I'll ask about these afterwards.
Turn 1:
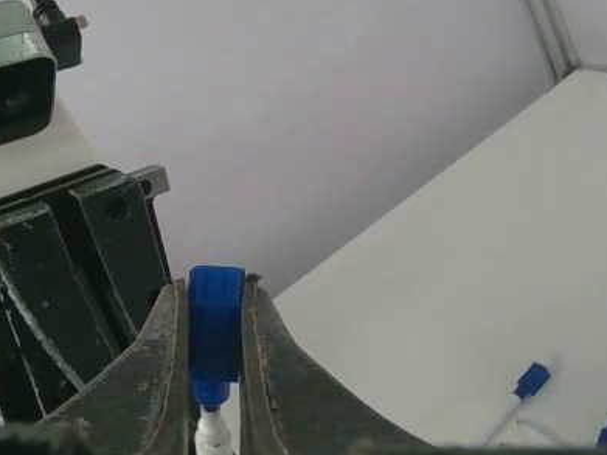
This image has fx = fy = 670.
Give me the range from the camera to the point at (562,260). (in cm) 66.7 cm.
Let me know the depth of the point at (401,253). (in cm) I'd estimate 79.4 cm.
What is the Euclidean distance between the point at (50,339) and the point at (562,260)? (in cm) I'd say 57.3 cm.
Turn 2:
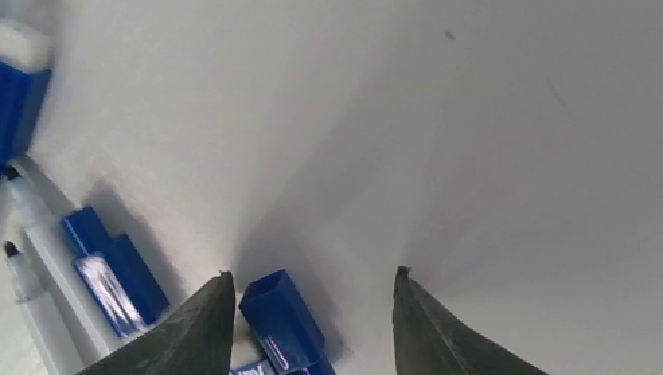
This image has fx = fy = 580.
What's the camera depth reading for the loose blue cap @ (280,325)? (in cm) Around 14.6 cm.
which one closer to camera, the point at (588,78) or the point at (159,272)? The point at (588,78).
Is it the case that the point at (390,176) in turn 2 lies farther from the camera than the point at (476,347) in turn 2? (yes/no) yes
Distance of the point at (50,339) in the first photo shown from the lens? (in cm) That's 19.1 cm.
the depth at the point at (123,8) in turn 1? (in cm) Close to 73.2 cm.
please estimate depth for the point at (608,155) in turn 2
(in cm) I'd estimate 13.7 cm.
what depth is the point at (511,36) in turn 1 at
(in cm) Approximately 94.5 cm.
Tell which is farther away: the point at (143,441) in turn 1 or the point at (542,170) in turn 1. The point at (542,170) in turn 1 is further.
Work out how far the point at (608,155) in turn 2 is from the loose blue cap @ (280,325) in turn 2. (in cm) Close to 8.9 cm.
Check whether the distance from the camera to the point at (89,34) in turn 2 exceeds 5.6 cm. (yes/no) yes
